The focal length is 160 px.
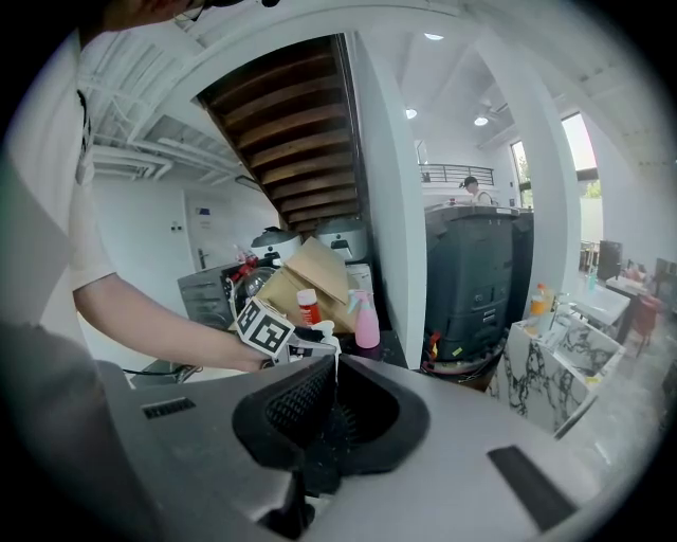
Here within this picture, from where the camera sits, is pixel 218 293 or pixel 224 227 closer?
pixel 218 293

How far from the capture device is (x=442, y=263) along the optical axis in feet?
2.622

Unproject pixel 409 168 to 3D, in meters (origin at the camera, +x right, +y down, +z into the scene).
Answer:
(0.323, -0.474, 0.605)

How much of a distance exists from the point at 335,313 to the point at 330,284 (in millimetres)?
120

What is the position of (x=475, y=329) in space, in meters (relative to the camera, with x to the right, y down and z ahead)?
(0.834, 0.338, 0.761)

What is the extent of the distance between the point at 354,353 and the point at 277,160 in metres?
2.004

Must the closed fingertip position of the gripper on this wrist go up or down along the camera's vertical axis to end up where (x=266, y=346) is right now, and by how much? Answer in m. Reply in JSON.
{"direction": "down", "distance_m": 0.066}

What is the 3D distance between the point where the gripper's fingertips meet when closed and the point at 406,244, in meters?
0.694

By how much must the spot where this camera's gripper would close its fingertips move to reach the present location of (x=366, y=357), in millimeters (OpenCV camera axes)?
(96, 207, 354)

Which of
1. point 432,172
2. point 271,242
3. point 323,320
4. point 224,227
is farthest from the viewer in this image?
point 432,172

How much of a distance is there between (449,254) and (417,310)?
1.153ft

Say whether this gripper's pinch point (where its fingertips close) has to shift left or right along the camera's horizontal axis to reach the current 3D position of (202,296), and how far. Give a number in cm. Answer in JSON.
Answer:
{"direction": "left", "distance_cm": 86.7}

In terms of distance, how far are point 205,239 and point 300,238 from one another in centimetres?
185.7

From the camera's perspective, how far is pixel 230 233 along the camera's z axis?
270.8 centimetres

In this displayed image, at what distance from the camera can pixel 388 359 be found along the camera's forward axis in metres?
0.438

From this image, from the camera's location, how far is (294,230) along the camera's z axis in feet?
8.704

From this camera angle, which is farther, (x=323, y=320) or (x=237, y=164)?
(x=237, y=164)

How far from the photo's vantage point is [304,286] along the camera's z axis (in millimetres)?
557

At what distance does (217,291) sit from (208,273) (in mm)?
121

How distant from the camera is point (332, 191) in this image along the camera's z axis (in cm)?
210.9

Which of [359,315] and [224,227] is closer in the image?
[359,315]

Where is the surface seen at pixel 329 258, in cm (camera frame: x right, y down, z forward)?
(-4.5, -8.0, 82.7)

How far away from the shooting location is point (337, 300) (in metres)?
0.552

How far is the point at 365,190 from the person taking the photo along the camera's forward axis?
7.163 feet

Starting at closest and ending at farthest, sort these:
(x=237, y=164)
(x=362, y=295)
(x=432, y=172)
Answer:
(x=362, y=295), (x=237, y=164), (x=432, y=172)

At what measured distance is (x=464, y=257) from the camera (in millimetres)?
711

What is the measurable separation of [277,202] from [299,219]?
442 millimetres
